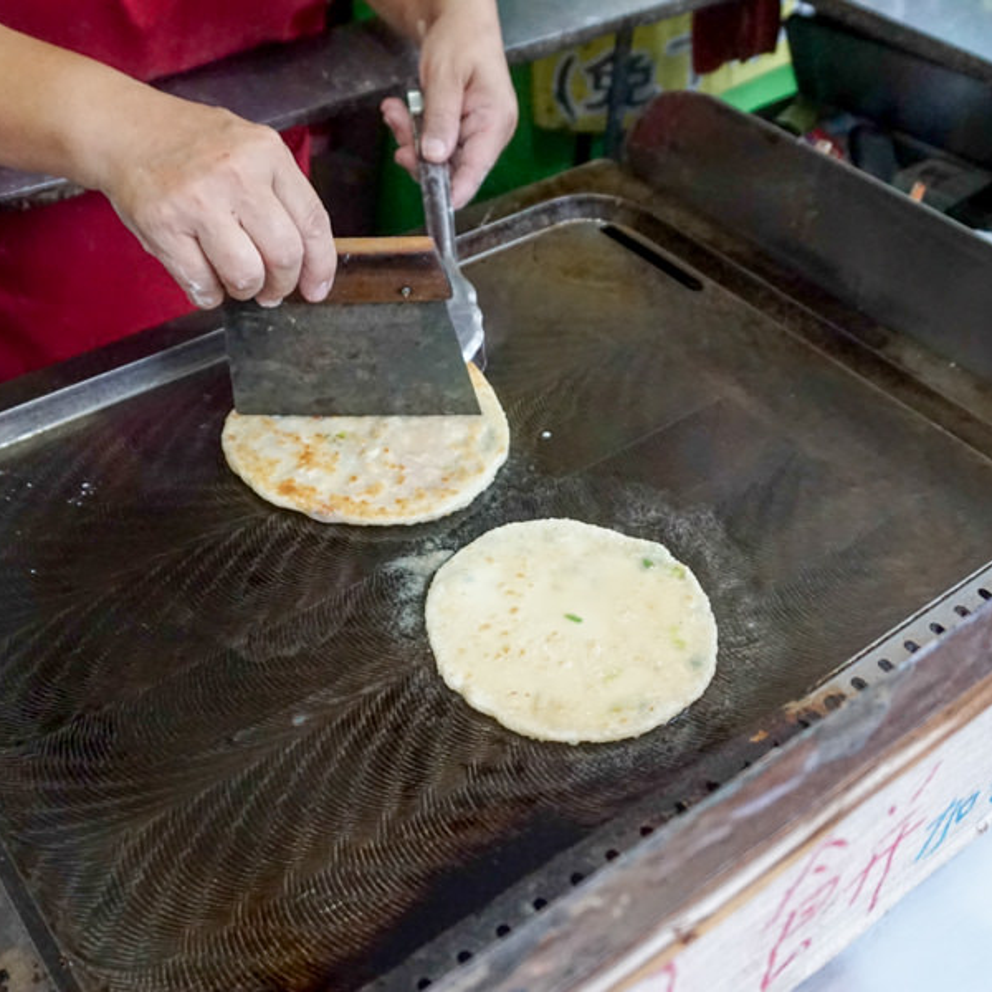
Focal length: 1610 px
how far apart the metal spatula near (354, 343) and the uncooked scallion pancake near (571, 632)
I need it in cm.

About 19.1 cm

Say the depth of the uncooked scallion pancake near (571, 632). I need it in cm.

About 80.3 cm

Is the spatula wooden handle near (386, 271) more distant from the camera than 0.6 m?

Yes

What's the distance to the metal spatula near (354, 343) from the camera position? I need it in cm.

About 84.8 cm

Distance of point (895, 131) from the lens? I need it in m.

About 1.153 m

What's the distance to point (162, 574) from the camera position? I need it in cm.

About 80.8 cm

